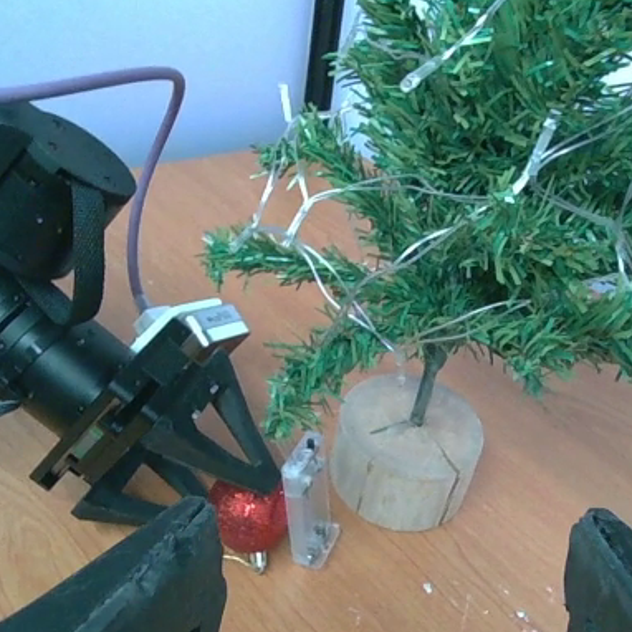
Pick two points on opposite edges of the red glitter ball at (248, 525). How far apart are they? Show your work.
Real span ≈ 3.5 cm
Edge pixels: (248, 490), (248, 551)
Apparent span = 551 − 490 = 61 px
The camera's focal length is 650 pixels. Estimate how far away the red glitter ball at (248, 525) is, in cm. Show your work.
Depth = focal length × real span ÷ apparent span = 650 × 3.5 ÷ 61 = 37.3 cm
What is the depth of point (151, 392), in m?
0.312
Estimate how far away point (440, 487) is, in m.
0.386
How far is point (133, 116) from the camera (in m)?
0.782
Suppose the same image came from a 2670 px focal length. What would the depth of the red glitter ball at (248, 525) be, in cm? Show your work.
Depth = focal length × real span ÷ apparent span = 2670 × 3.5 ÷ 61 = 153.2 cm
